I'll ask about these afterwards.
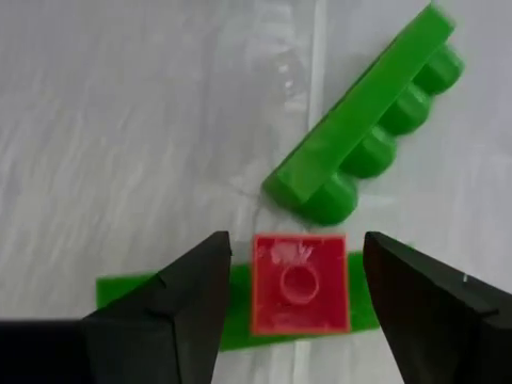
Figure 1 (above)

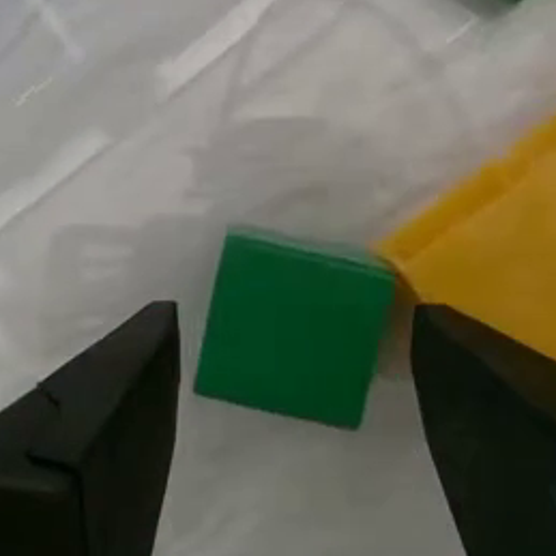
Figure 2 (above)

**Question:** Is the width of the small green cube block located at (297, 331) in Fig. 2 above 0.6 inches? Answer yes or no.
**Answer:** yes

